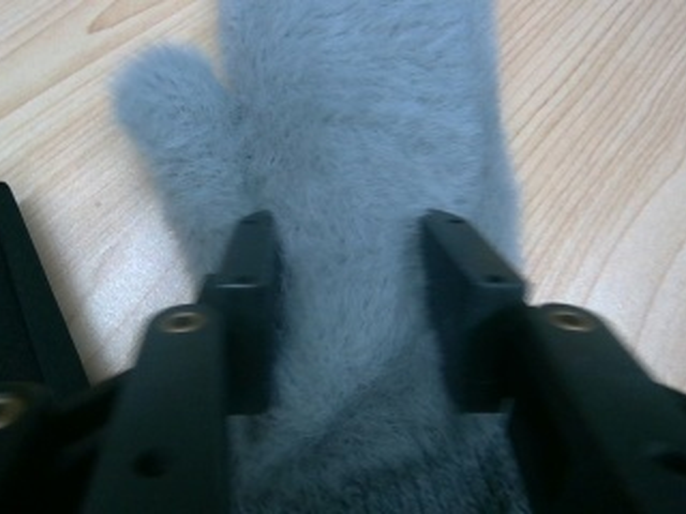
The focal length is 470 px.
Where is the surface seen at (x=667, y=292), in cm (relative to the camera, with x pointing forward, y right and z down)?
(13.6, 9.2, 1.0)

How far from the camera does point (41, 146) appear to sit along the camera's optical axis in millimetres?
128

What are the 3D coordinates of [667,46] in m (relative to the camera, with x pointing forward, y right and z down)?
(0.167, 0.113, -0.073)

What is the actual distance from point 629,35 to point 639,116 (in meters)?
0.034

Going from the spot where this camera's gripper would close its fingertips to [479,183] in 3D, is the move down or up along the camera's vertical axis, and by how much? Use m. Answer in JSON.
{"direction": "up", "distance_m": 0.022}

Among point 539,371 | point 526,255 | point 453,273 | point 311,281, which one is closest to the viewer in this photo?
point 539,371

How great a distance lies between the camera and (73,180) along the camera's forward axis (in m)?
0.126

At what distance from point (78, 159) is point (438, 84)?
0.109m

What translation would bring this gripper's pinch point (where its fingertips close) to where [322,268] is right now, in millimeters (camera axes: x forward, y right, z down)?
(2, -9, 1)

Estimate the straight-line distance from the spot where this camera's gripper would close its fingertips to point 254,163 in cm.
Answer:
4.2

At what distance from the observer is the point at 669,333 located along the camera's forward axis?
0.132m

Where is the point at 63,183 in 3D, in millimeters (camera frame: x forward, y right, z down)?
(126, -78, -21)

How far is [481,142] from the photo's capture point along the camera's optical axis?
138 millimetres

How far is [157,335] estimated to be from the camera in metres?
0.071

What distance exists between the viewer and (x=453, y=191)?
0.422 ft

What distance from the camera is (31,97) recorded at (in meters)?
0.133

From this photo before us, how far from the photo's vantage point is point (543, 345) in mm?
71

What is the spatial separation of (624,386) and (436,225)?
0.174 feet

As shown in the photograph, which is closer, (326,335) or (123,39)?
(326,335)

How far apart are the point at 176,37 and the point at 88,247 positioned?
73mm

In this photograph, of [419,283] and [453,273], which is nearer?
[453,273]

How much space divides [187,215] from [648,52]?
164 mm

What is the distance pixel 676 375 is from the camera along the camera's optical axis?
128 mm

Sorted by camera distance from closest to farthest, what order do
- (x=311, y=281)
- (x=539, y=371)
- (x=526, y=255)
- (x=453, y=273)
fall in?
1. (x=539, y=371)
2. (x=453, y=273)
3. (x=311, y=281)
4. (x=526, y=255)

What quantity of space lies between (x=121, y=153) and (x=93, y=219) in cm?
2.1

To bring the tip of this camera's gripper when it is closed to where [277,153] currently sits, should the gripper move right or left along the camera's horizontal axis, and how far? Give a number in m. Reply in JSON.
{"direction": "left", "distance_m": 0.022}

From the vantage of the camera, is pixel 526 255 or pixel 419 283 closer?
pixel 419 283
